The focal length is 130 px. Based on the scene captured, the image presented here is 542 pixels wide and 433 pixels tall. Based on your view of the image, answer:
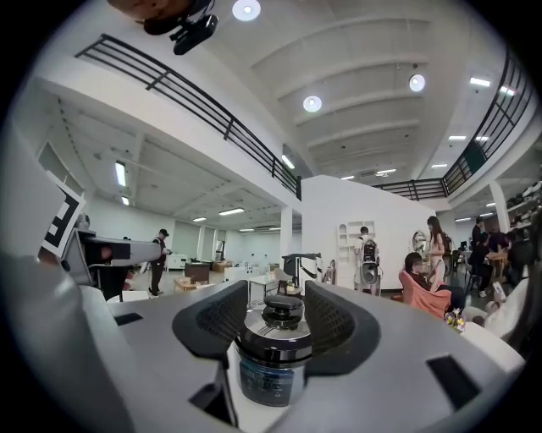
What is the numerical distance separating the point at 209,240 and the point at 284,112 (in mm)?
7586

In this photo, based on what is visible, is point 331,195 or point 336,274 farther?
point 331,195

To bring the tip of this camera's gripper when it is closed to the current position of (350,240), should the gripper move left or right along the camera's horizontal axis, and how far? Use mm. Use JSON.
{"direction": "right", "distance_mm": 2011}

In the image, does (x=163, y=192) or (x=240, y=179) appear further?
(x=163, y=192)

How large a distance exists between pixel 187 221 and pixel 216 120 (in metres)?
6.07

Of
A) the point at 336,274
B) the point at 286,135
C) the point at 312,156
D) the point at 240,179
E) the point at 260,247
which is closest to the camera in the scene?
the point at 240,179

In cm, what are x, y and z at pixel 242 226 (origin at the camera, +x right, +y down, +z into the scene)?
(-195.1, 45.5, 743.6)

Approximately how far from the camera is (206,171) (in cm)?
241.8

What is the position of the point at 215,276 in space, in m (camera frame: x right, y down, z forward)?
(-2.887, 2.816, 5.520)

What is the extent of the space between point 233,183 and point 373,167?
8.15 m

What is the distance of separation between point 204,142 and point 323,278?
3.96 meters

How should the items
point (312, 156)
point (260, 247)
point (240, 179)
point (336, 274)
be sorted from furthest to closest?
point (260, 247)
point (312, 156)
point (336, 274)
point (240, 179)

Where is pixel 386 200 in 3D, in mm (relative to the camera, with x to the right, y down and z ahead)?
(3074, -494, 2875)

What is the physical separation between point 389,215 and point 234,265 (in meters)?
8.22

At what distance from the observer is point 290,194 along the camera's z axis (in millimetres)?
3829

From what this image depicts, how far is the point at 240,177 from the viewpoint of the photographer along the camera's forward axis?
2214 mm

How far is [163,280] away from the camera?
138.08 inches

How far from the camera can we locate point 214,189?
3160 mm

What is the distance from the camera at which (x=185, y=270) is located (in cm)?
388.3

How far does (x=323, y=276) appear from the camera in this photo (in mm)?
3246

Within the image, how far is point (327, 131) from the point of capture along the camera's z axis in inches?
194.58

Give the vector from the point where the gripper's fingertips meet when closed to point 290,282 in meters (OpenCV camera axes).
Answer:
(0.280, 1.080, 2.030)

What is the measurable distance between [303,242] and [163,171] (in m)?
4.28

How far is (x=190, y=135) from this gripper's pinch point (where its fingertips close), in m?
2.10

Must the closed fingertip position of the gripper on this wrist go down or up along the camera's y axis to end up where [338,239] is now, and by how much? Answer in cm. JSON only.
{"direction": "down", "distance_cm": 53.1}

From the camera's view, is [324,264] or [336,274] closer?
[336,274]

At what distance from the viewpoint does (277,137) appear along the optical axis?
4.20m
